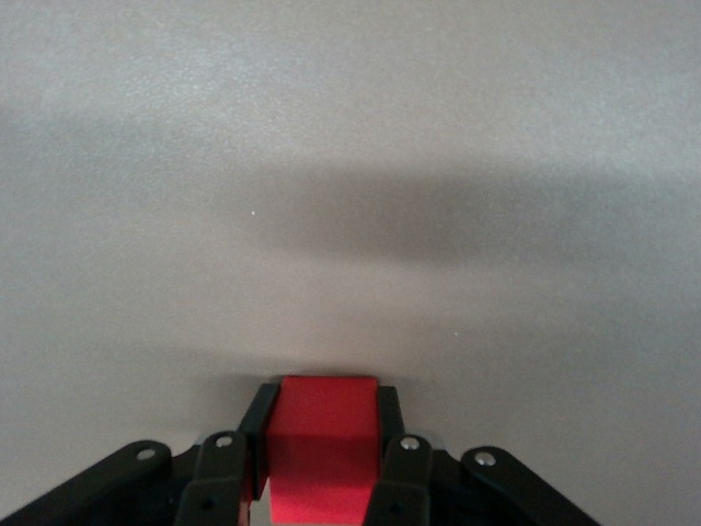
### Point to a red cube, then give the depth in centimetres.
<323, 443>, 13 cm

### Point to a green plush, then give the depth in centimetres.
Not in frame.

